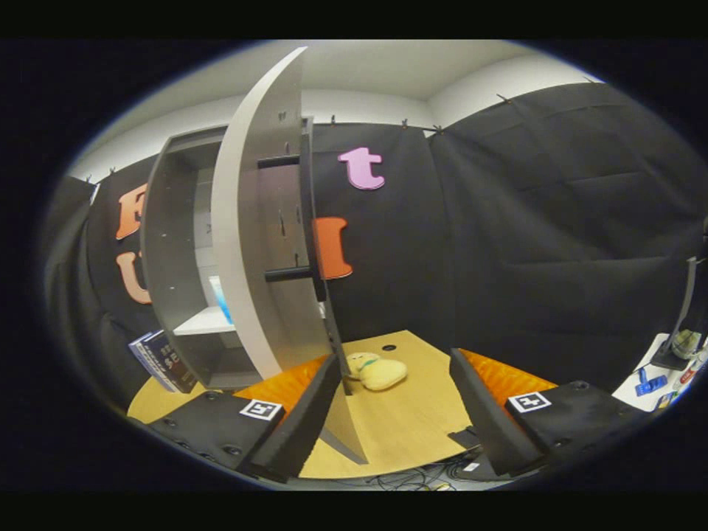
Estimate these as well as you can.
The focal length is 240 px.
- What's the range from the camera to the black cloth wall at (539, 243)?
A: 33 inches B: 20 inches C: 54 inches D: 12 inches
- A
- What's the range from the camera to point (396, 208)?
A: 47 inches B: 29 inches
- A
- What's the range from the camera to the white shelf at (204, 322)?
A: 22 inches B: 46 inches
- A
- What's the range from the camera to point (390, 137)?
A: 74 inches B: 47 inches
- B
